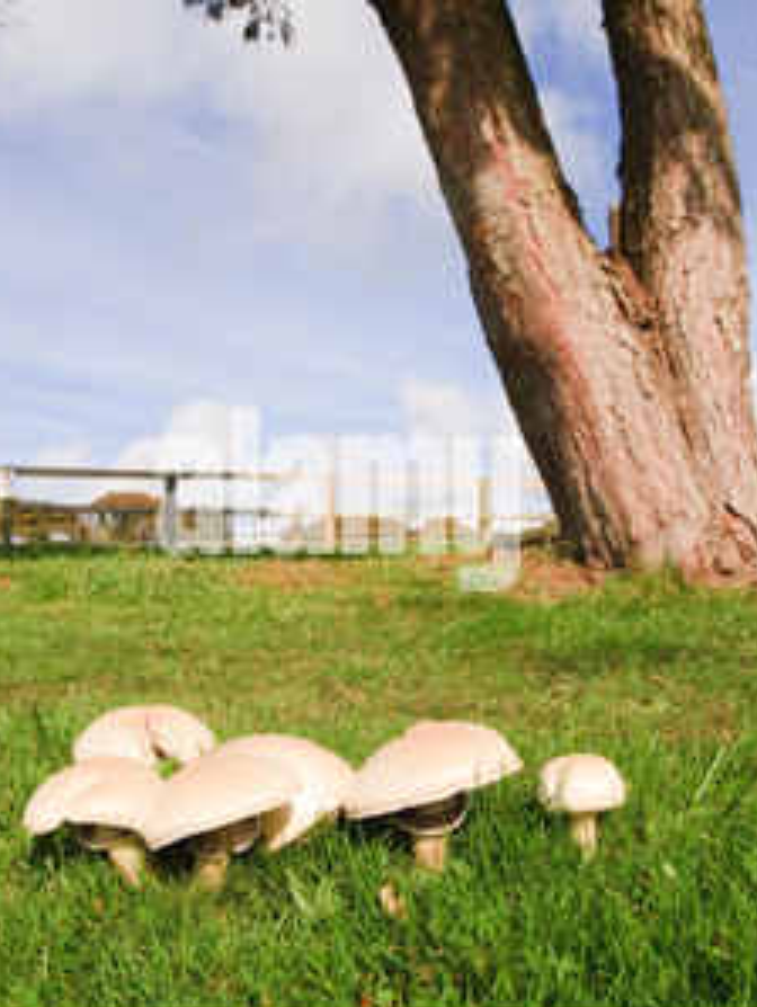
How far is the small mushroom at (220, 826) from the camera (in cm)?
185.3
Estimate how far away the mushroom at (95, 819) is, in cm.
201.6
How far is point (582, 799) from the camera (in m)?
2.137
